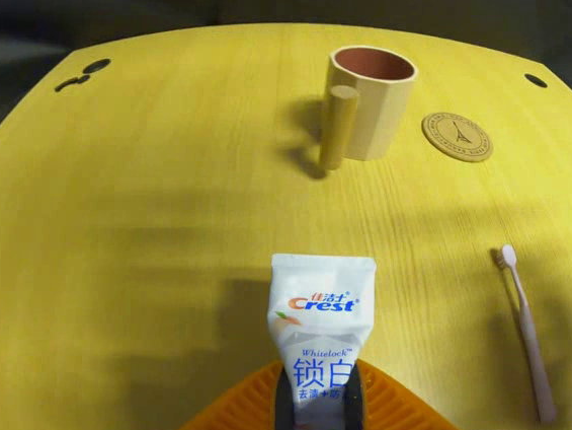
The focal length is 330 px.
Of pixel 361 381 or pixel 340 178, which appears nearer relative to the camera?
pixel 361 381

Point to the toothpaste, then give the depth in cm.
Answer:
[319, 330], 12.6 cm

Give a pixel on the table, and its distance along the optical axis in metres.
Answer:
[82,259], 0.253 metres

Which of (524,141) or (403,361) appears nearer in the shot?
(403,361)

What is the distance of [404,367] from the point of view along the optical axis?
207 mm

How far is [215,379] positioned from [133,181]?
224mm

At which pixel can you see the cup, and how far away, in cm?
(369,99), 25.8 cm

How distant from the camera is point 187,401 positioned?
191 millimetres

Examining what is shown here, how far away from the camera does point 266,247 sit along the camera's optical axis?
0.265m

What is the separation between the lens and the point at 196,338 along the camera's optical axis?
0.220 meters

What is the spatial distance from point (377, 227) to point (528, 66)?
717mm

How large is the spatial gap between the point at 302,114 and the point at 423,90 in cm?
20.1

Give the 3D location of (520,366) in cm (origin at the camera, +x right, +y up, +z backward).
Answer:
(20.1, -15.0, -19.8)

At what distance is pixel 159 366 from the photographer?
20.5 centimetres

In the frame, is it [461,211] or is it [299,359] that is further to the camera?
[461,211]

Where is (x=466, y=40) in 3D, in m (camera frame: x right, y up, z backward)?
(0.370, 0.435, -0.522)

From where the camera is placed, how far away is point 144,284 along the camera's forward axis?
24.3 cm

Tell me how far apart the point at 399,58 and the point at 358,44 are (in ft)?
0.877

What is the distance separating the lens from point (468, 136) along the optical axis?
36.2 cm

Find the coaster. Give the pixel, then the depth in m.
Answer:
[457,136], 0.359 m

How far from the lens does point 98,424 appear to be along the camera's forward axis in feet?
0.558
